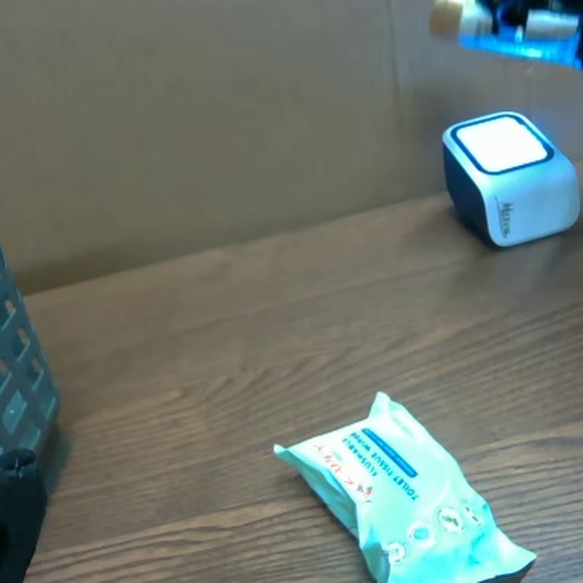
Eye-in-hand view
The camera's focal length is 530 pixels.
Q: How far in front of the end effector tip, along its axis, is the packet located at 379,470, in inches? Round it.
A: 5 inches
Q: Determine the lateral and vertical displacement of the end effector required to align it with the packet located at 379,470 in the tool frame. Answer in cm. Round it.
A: right 3 centimeters, then down 12 centimeters
